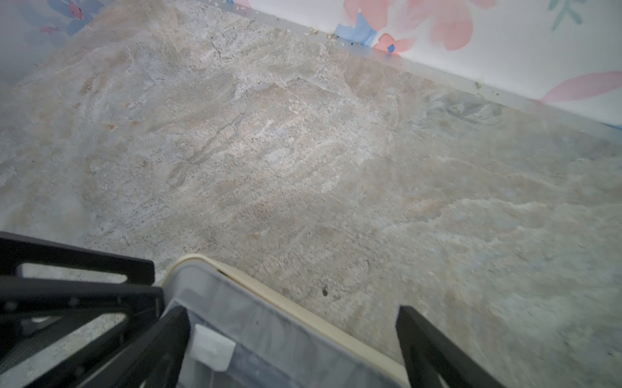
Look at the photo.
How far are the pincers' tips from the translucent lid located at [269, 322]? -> Estimated at 0.7 inches.
